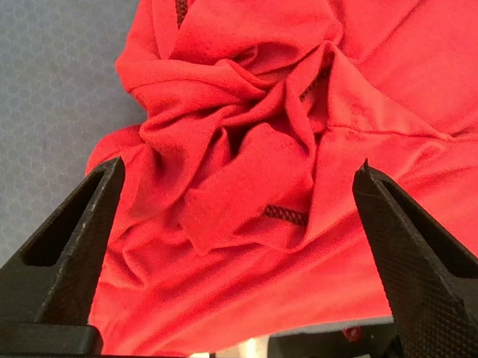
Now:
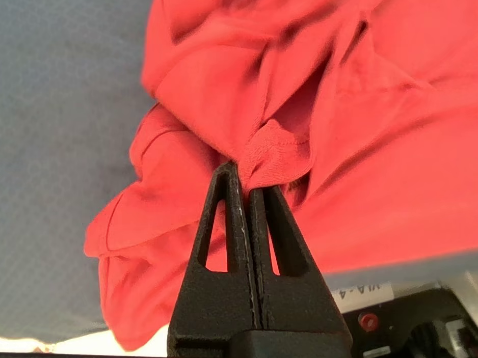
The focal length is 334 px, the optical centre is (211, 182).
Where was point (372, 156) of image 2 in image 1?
hidden
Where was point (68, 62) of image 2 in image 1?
[54, 89]
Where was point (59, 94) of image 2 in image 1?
[43, 125]
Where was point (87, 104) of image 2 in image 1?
[75, 138]
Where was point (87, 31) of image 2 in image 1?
[76, 54]
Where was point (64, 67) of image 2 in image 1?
[49, 94]
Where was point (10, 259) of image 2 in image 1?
out of view
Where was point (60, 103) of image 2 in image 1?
[44, 135]
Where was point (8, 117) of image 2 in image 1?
out of view
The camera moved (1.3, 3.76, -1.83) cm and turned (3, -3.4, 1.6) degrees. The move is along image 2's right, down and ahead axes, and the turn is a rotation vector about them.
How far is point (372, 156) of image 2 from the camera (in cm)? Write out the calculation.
In image 1: hidden, so can't triangulate
Depth ≈ 18.2 cm
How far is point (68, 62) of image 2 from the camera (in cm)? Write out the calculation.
In image 1: (54, 89)
Lens distortion: small
Without the rotation = (54, 89) rotated by (-3, 3.4, -1.6) degrees = (77, 114)
Parallax in y = 114 − 62 = 52 px
Pixels from centre = 114 − 182 = -68 px
Depth = (focal length × move down − pixels from centre × move ahead) / parallax = (334 × 3.76 − (-68) × (-1.83)) / 52 = (1255.84 − 124.44) / 52 = 1131.4 / 52 = 21.8 cm
